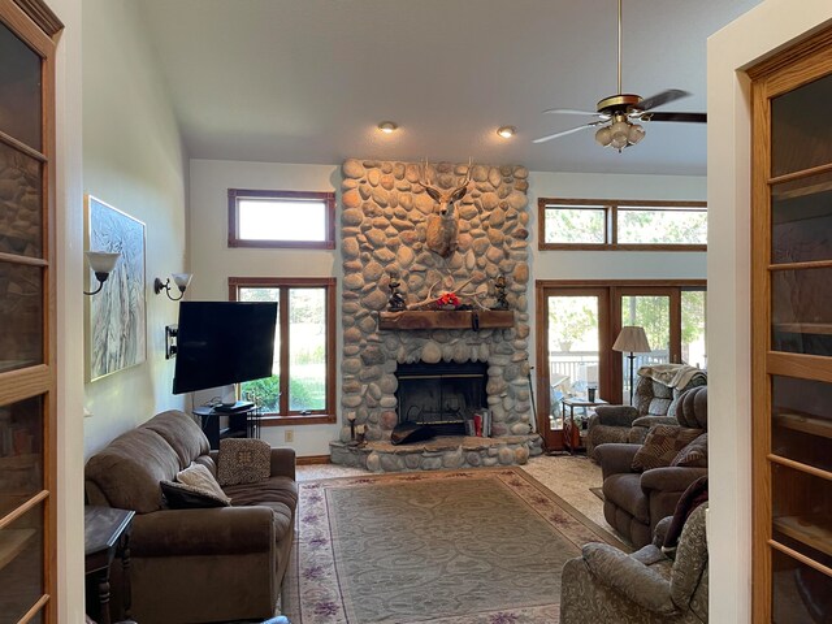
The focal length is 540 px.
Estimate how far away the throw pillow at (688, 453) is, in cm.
343.0
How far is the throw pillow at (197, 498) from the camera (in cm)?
269.3
